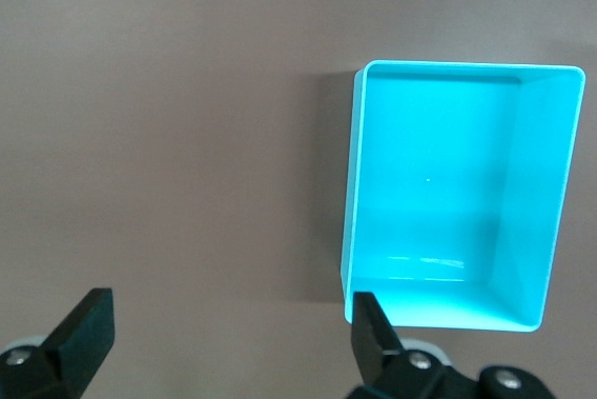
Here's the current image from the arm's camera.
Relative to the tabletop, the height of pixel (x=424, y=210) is 0.0 centimeters.
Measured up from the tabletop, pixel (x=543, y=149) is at 5.7 centimeters.
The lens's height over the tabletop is 55.7 centimeters.
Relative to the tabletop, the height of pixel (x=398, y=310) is 7.4 centimeters.
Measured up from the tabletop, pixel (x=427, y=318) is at 9.0 centimeters.
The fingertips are 40.8 centimeters off the tabletop.
